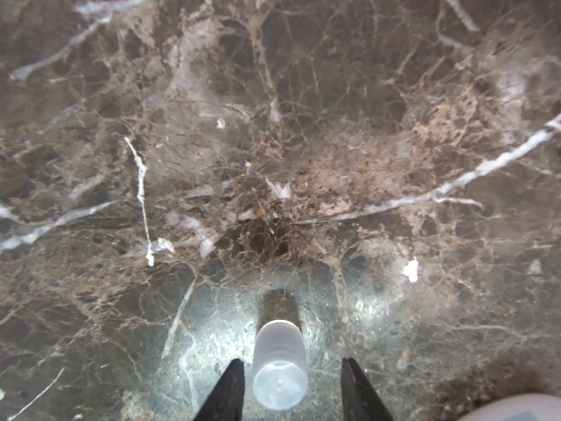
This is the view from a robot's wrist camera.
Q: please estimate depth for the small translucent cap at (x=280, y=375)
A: ~106 millimeters.
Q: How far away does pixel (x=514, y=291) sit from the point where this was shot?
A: ~128 millimeters.
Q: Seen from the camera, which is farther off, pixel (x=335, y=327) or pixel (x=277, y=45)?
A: Pixel (x=335, y=327).
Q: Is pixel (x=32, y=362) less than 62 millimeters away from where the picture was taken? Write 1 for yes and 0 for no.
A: 0
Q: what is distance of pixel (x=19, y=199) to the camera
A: ~116 millimeters.
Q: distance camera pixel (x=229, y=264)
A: ~122 millimeters.
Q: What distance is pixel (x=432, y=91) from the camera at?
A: ~110 millimeters.
